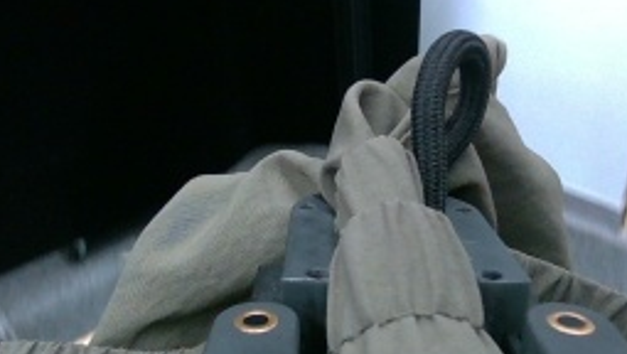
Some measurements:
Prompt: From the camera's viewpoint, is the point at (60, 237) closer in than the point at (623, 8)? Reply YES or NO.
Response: NO

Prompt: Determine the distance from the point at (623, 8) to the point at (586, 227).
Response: approximately 60 cm

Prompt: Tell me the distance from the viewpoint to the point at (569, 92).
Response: approximately 144 cm

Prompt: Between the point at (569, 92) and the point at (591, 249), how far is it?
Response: approximately 43 cm

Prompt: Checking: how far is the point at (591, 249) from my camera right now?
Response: approximately 142 cm

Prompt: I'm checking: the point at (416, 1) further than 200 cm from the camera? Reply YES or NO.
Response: NO

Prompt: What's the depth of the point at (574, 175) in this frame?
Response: approximately 153 cm

